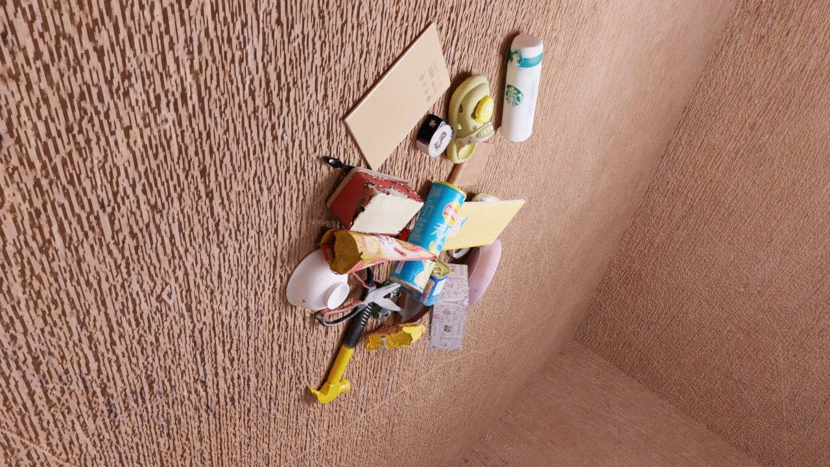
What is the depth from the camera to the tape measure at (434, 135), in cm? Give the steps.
Edge pixels: (443, 119), (424, 153)
True span across the line of sight ≈ 6.8 cm
Span in the image = √((443 - 424)² + (153 - 119)²) = 39 px
Focal length ≈ 600 px
Depth = focal length × true span / span in the image = 600 × 6.8 / 39 = 104.6 cm
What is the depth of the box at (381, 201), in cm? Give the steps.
Edge pixels: (343, 179), (405, 227)
True span across the line of sight ≈ 12.8 cm
Span in the image = √((405 - 343)² + (227 - 179)²) = 78 px
Depth = focal length × true span / span in the image = 600 × 12.8 / 78 = 98.5 cm
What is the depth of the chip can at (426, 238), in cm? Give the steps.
Edge pixels: (452, 184), (405, 288)
True span across the line of sight ≈ 21.9 cm
Span in the image = √((452 - 405)² + (288 - 184)²) = 114 px
Depth = focal length × true span / span in the image = 600 × 21.9 / 114 = 115.3 cm
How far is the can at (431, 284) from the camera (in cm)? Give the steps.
Edge pixels: (411, 296), (449, 267)
True span across the line of sight ≈ 10.1 cm
Span in the image = √((449 - 411)² + (296 - 267)²) = 48 px
Depth = focal length × true span / span in the image = 600 × 10.1 / 48 = 126.2 cm
